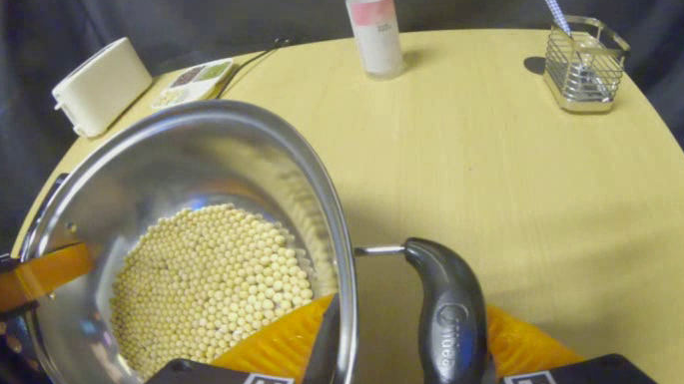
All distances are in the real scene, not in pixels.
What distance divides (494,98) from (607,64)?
0.497ft

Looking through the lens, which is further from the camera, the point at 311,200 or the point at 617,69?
the point at 617,69

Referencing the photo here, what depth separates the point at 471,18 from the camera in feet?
1.485

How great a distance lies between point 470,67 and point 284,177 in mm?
367

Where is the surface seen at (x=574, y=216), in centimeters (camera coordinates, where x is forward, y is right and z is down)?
(22.3, 19.8, 3.0)

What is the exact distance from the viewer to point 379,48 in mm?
377

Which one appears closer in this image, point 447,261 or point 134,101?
point 447,261

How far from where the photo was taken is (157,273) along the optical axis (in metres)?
0.195

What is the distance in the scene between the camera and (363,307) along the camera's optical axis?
232mm

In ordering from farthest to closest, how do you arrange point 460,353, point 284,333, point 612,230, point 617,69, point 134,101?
point 134,101, point 617,69, point 612,230, point 284,333, point 460,353

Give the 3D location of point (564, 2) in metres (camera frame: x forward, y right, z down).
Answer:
(0.355, 0.371, -0.368)

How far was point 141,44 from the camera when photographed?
0.629 m

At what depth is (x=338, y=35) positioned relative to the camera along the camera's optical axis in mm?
549

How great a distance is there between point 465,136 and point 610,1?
1.459 feet

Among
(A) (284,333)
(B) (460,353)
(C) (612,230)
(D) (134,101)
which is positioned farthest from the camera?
(D) (134,101)

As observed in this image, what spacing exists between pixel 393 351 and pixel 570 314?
0.441 ft

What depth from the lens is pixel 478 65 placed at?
15.45 inches

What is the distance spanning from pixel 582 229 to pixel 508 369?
0.210 m

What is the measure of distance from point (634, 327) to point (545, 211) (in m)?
0.145

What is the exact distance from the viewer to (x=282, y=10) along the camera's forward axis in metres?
0.518

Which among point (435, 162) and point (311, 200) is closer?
point (311, 200)

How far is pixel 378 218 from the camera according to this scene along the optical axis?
28.0 cm

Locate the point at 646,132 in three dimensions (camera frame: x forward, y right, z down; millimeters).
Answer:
(243, 357, -72)
